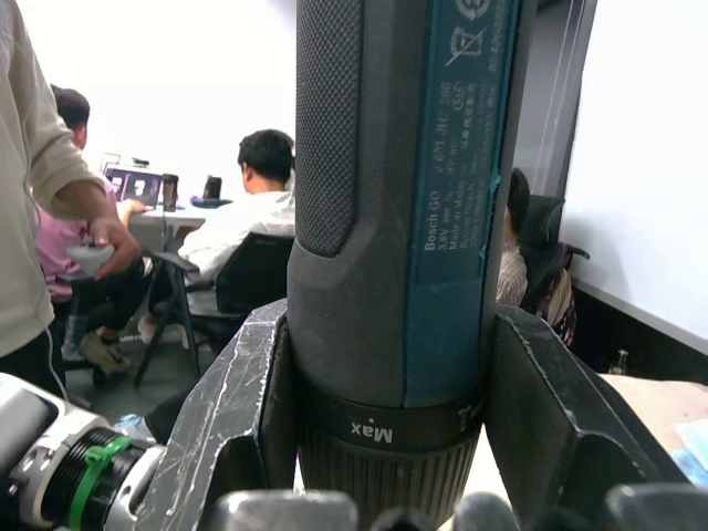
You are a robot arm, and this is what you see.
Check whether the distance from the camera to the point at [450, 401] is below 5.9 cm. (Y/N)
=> N.
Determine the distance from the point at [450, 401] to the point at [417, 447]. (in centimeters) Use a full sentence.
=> Going straight from the point at [450, 401] to the point at [417, 447] covers 1.0 cm.
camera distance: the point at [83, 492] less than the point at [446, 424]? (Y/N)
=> N.
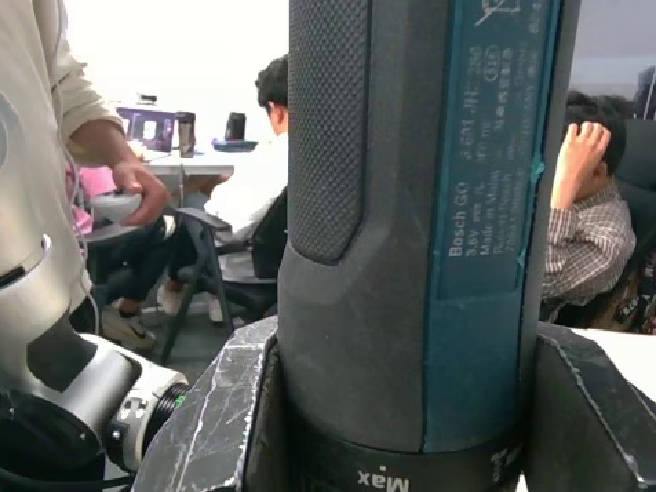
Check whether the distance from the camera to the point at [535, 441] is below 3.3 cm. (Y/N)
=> N.
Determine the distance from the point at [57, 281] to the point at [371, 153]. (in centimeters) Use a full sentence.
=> Going straight from the point at [57, 281] to the point at [371, 153] covers 30.7 cm.
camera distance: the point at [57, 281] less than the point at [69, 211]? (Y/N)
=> Y.
